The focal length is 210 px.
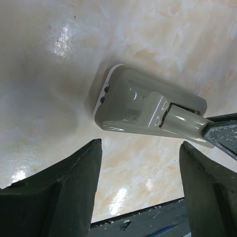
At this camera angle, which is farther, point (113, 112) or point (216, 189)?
point (113, 112)

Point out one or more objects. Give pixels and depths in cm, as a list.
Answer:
- remote [138,103]: 15.8 cm

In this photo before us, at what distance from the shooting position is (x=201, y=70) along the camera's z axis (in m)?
0.220

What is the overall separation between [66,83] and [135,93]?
0.047m

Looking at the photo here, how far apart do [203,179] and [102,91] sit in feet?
0.314

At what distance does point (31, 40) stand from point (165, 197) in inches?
10.87

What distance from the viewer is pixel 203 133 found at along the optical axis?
0.598 ft

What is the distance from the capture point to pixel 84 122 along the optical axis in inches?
6.43

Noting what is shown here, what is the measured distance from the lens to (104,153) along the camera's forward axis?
192mm

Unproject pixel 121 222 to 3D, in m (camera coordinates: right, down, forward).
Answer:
(0.004, 0.129, 0.265)

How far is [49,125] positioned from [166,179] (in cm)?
19.5

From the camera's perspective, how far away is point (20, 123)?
0.446 ft

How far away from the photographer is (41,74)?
12.9 centimetres

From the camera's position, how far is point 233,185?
7.2 centimetres

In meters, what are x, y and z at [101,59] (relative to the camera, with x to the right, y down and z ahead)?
(-0.012, -0.040, 0.147)

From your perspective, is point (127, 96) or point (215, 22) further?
point (215, 22)

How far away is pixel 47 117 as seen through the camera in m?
0.144

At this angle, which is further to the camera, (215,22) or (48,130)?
(215,22)
